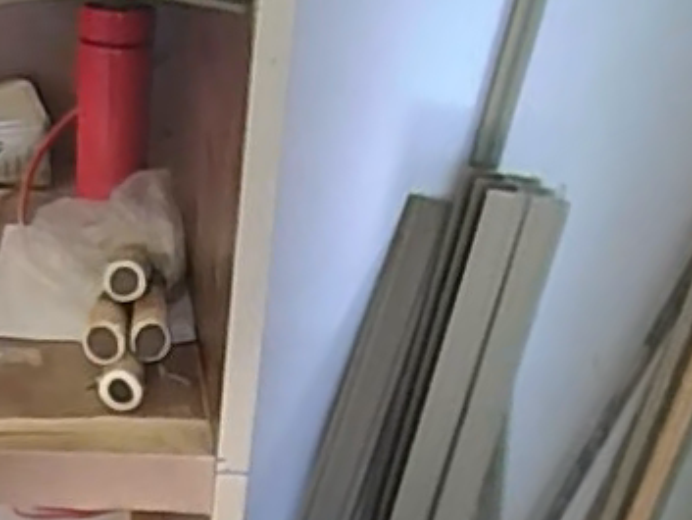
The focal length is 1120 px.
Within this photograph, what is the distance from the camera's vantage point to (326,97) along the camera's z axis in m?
1.774

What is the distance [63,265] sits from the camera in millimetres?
769

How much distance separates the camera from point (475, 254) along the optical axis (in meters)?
1.147

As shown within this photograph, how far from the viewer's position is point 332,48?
1.682m

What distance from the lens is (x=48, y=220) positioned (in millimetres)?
855

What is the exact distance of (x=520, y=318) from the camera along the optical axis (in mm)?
1135

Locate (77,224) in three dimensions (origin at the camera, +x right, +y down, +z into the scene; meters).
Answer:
(-0.206, -0.028, 0.851)

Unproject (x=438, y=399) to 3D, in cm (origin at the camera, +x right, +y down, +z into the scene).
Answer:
(9.2, 14.6, 119.6)

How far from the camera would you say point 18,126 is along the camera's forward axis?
102.6cm

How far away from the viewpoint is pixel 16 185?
1.057m

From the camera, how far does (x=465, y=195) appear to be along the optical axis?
118.0cm
